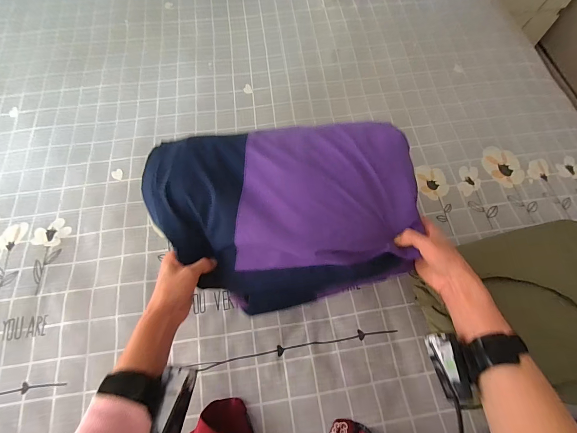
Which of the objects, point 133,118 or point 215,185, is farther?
point 133,118

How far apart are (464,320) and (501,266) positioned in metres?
0.255

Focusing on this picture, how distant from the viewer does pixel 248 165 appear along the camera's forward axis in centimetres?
43.2

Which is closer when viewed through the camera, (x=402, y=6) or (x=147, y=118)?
(x=147, y=118)

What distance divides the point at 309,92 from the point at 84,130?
0.555 meters

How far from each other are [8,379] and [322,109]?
815 millimetres

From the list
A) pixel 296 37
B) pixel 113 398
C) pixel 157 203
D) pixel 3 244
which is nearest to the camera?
pixel 113 398

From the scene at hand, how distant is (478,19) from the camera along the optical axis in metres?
0.892

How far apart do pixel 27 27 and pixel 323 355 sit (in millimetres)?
1158

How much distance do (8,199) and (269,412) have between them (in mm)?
686

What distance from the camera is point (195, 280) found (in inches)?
16.37

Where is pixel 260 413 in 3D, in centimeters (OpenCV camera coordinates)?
(-4.7, 32.6, 50.1)

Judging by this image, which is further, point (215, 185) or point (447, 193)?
point (447, 193)

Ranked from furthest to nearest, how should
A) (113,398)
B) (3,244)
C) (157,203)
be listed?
(3,244)
(157,203)
(113,398)

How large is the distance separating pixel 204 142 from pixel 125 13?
0.730 meters

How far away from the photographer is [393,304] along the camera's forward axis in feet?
1.870

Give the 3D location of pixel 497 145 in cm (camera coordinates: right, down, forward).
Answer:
(49.8, -16.8, 72.2)

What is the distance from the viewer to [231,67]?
2.660 ft

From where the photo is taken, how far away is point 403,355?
1.765 ft

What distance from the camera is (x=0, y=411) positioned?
0.489m

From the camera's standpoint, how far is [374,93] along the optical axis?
785 millimetres

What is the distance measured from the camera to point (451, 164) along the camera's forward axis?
699 mm

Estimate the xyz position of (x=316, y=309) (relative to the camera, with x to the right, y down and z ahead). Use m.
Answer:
(0.054, 0.175, 0.574)
